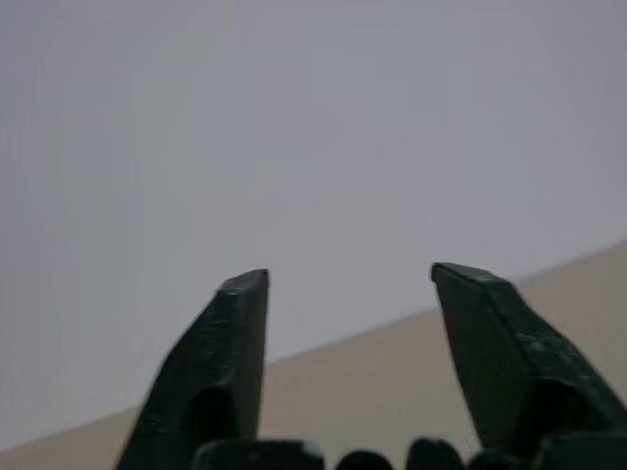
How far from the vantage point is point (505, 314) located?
0.070 metres

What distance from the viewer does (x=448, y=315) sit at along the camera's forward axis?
0.094 m

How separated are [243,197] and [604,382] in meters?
0.550

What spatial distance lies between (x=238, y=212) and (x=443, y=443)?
0.545m

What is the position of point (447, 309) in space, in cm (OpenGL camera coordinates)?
(3.3, -1.8, -9.5)

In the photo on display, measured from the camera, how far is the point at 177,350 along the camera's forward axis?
0.213 feet

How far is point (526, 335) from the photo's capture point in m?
0.066

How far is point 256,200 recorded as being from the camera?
588 mm

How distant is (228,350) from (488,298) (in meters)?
0.049

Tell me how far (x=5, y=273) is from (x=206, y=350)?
2.041 feet

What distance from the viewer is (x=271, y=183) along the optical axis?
0.590 metres

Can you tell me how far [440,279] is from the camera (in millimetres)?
102

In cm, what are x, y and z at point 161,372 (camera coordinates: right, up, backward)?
(-2.5, -2.2, -6.3)

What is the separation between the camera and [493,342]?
0.230ft

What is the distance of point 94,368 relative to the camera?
56.1 cm

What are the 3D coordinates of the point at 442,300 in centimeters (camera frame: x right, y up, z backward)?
(3.3, -1.6, -9.9)

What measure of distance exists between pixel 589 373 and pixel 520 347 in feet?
0.036
